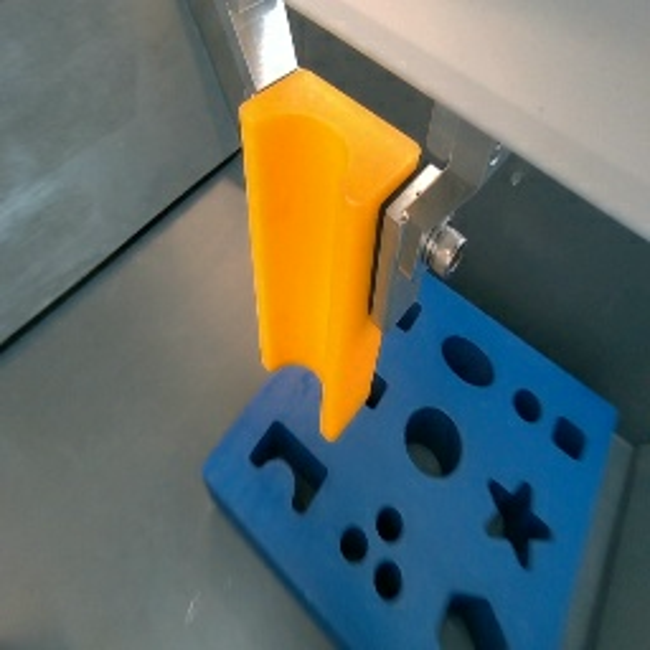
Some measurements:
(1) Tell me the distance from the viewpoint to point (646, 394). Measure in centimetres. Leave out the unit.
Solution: 32.9
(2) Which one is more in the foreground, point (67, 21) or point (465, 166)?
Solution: point (465, 166)
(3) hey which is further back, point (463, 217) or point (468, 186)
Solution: point (463, 217)
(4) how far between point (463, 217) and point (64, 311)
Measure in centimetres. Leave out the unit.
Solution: 39.8
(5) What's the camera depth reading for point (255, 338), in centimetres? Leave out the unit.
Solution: 38.9
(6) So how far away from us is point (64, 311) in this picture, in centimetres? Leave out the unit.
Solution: 39.5
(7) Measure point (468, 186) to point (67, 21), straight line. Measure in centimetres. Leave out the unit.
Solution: 48.1
